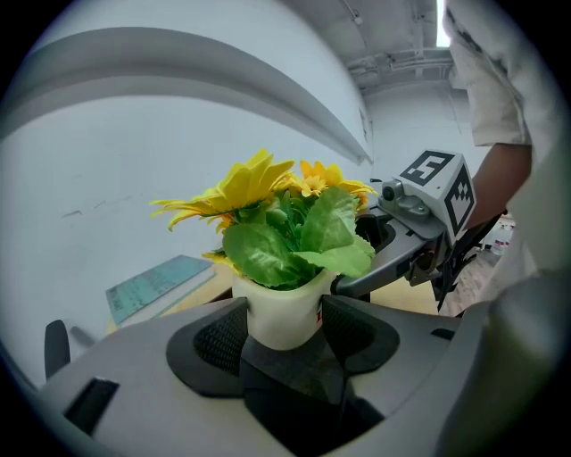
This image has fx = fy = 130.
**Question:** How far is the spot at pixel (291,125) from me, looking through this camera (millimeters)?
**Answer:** 642 millimetres

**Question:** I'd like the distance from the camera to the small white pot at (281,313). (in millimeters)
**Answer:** 82 millimetres

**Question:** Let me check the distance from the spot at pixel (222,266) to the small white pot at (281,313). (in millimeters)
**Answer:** 327 millimetres

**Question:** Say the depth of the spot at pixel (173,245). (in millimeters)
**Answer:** 340 millimetres

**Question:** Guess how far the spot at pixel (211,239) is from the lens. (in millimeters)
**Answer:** 433 millimetres

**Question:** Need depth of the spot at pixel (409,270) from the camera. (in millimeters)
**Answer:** 89 millimetres

